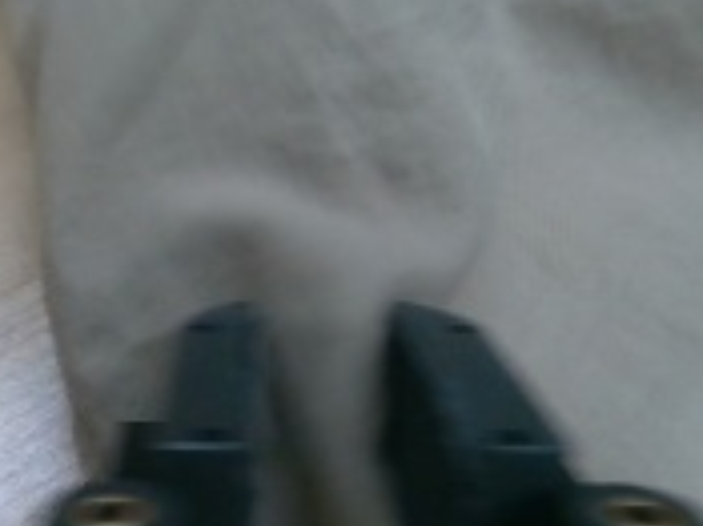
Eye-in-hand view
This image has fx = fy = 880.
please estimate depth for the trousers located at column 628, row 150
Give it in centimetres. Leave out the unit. 16.9
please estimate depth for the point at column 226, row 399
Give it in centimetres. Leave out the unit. 8.1
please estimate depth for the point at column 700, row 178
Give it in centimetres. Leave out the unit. 16.7
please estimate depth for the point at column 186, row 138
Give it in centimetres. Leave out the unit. 12.0
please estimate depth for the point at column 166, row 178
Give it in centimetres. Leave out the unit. 11.7
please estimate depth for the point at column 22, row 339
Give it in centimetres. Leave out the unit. 12.3
